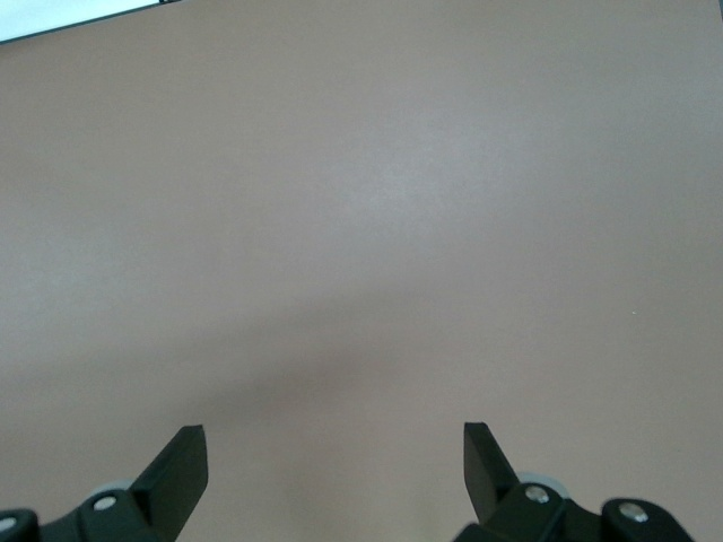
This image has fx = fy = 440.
Operator: What's the range from the camera to point <49, 294>? Answer in millimeters.
Robot: Point <49, 294> lies at roughly 650 mm from the camera.
Operator: How far does point <160, 326> lie from the point of view of this shot? Answer in millimeters.
Robot: From the look of it, point <160, 326> is 650 mm from the camera.
Operator: Tell me how far into the scene point <625, 294> sits, measured from the camera. Answer in millimeters.
Robot: The scene depth at point <625, 294> is 630 mm.
Operator: Any idea how far point <160, 326> is from point <651, 33>? Answer in millimeters.
Robot: Point <160, 326> and point <651, 33> sit about 813 mm from each other.
Operator: If I'm looking through this camera, how far away is point <127, 244>? Answer in millimeters.
Robot: In this image, the depth of point <127, 244> is roughly 639 mm.
Operator: Where along the depth axis is point <180, 316>, counting from the camera? Answer in millimeters.
Robot: The camera sees point <180, 316> at a depth of 648 mm.
Operator: does the camera sit more than 400 mm from point <14, 407>
Robot: yes
Operator: How far away does point <651, 33> sit from the point where this was shot? Answer in millimeters.
Robot: Seen from the camera, point <651, 33> lies at a depth of 597 mm.
